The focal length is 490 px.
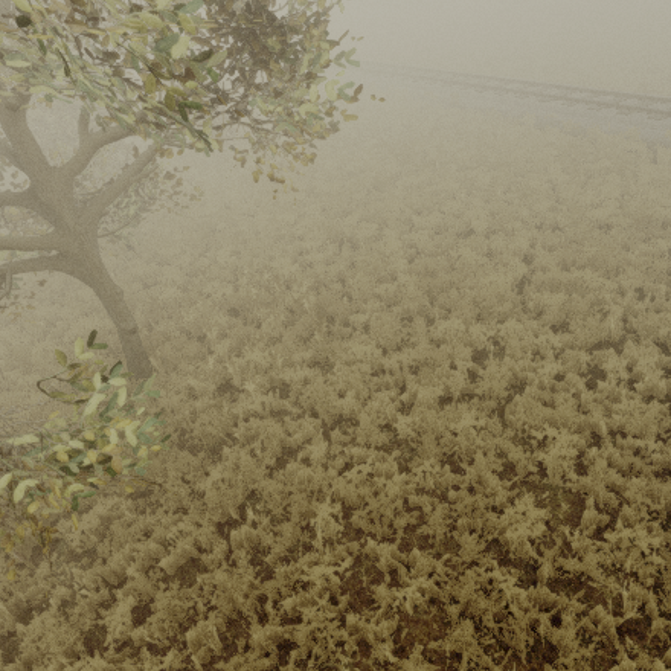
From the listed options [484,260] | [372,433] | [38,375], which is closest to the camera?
[372,433]

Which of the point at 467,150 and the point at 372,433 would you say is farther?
the point at 467,150

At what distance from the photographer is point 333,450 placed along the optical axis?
8148 mm

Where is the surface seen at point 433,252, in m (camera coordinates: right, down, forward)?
(2.54, -2.16, 12.20)

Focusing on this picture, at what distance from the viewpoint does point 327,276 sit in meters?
11.8

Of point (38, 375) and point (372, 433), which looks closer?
point (372, 433)

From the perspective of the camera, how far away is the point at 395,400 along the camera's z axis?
8.79 metres

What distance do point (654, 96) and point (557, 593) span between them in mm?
19719

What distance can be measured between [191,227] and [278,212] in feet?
9.68

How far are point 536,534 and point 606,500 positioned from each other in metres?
1.35

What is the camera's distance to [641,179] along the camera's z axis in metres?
13.5

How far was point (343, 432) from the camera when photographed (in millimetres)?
8523

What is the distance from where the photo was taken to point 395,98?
24297mm

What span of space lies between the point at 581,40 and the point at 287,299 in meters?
32.7

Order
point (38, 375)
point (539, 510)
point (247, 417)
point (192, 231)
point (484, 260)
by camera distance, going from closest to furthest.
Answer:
point (539, 510), point (247, 417), point (38, 375), point (484, 260), point (192, 231)

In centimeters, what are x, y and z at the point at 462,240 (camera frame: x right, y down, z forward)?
(322, -242, 1189)

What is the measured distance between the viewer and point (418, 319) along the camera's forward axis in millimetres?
10235

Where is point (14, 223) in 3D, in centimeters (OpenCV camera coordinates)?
(-714, -256, 1120)

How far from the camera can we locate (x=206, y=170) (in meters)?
19.5

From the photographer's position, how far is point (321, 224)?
13973 millimetres

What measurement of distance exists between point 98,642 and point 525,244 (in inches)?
422
